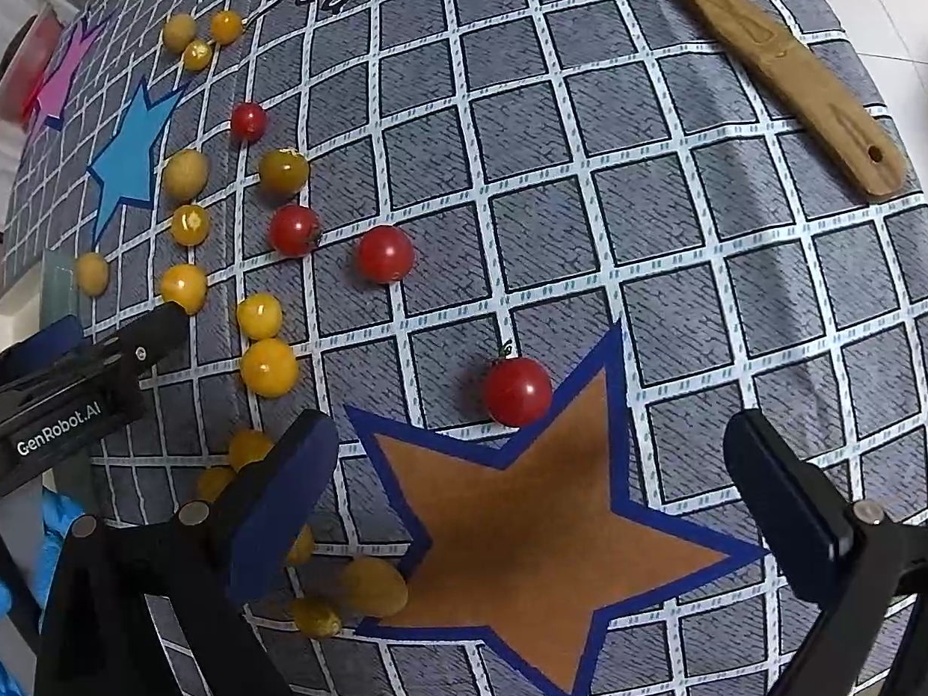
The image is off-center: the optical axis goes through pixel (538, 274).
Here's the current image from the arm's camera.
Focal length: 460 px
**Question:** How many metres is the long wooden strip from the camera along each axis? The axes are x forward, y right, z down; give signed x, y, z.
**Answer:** (0.150, 0.115, -0.078)

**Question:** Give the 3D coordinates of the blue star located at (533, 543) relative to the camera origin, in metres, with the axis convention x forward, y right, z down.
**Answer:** (0.145, 0.002, 0.092)

